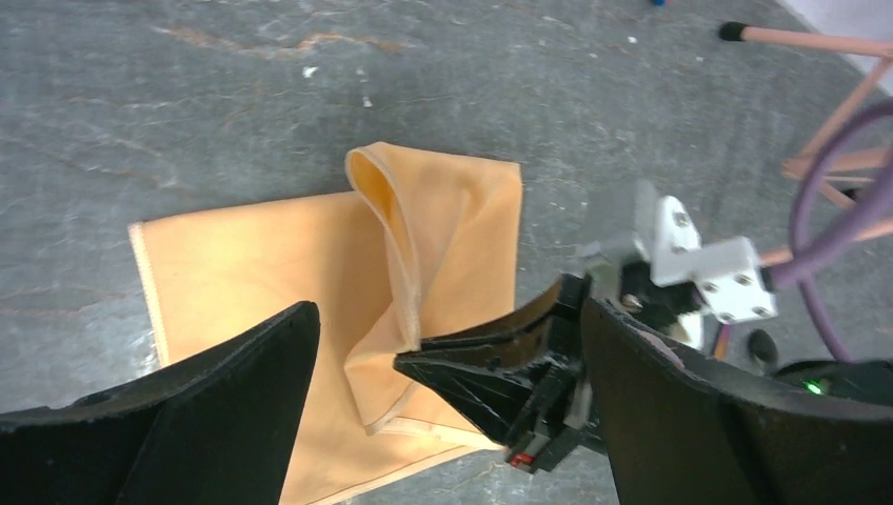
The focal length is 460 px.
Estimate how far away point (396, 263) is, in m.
0.264
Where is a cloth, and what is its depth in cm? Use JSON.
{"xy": [392, 251], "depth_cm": 26.7}
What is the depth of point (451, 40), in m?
0.383
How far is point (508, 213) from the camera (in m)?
0.411
